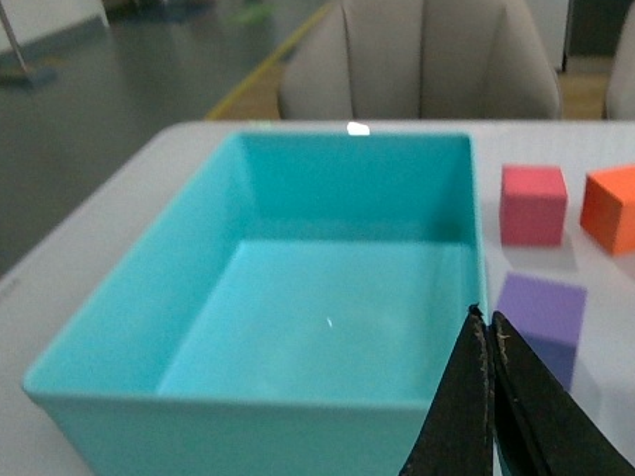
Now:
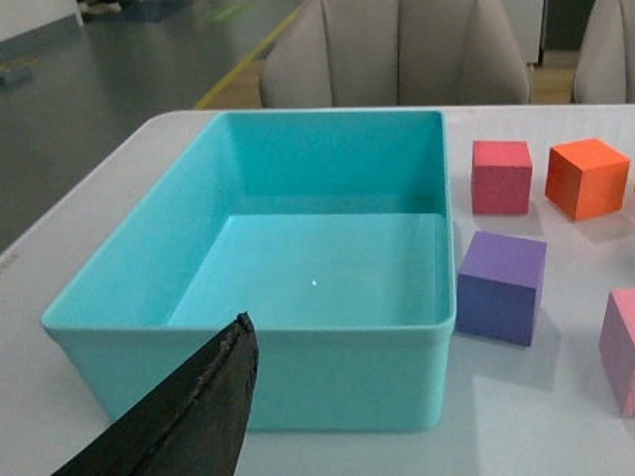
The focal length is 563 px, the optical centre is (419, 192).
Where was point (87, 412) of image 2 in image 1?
[77, 472]
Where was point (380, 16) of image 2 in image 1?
[403, 24]
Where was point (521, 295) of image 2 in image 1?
[559, 351]
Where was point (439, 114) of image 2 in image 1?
[467, 138]
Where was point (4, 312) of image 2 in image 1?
[1, 346]
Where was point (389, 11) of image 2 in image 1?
[413, 20]
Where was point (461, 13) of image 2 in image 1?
[488, 23]
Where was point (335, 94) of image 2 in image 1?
[355, 106]
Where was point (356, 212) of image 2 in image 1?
[376, 240]
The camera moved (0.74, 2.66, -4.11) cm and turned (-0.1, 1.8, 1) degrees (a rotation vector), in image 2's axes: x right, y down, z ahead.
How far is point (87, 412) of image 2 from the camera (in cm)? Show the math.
In image 1: (77, 472)
Lens distortion: small
Without the rotation = (77, 472) rotated by (0.1, -1.8, -1) degrees = (58, 482)
Shift in y = 482 - 412 = 70 px
Pixels from centre = 482 - 192 = 290 px
Depth = (focal length * move down - pixels from centre * move ahead) / shift = (563 * 2.66 - 290 * (-4.11)) / 70 = (1497.58 - (-1191.9)) / 70 = 2689.48 / 70 = 38.4 cm
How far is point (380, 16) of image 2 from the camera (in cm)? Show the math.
In image 1: (403, 24)
Lens distortion: small
Without the rotation = (403, 24) rotated by (0.1, -1.8, -1) degrees = (382, 23)
Shift in y = 23 - 16 = 7 px, too small to triangulate
Estimated depth ≈ 103.8 cm
